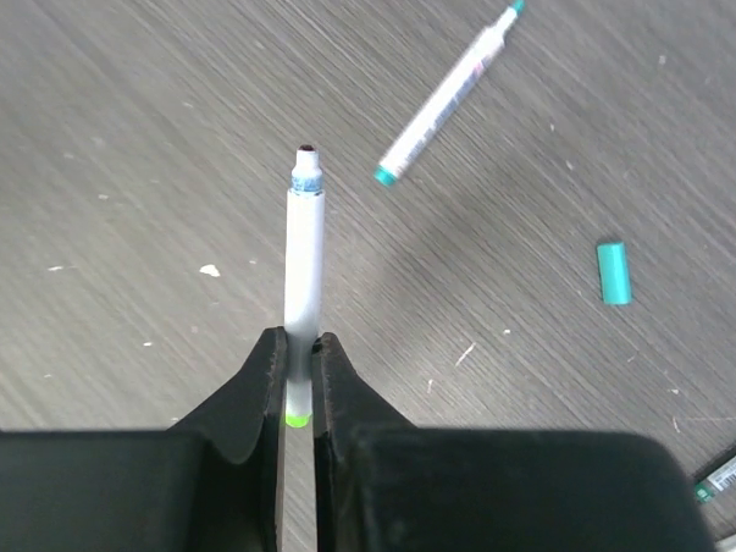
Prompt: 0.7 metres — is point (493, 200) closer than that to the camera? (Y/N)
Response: Y.

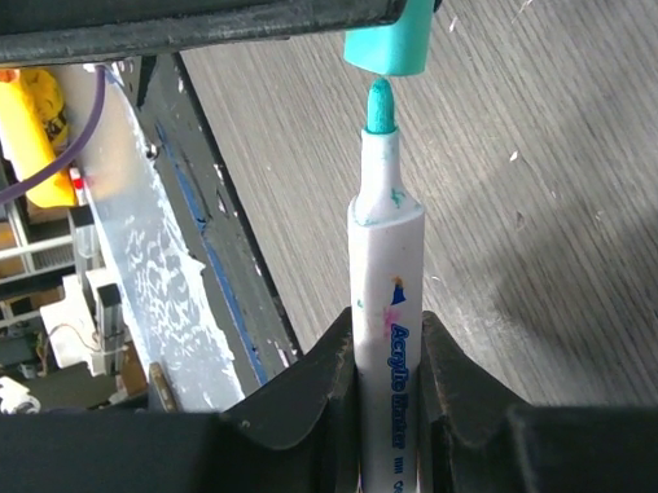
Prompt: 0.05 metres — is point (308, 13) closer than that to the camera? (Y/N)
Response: N.

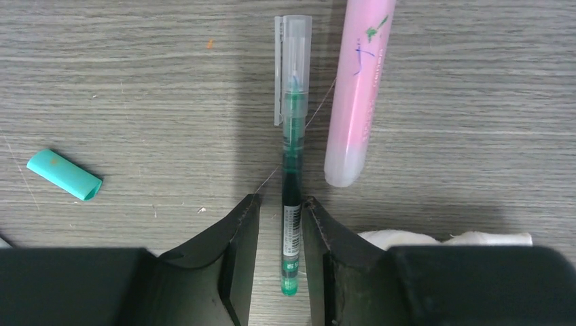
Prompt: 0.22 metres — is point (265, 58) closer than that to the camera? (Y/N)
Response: Y.

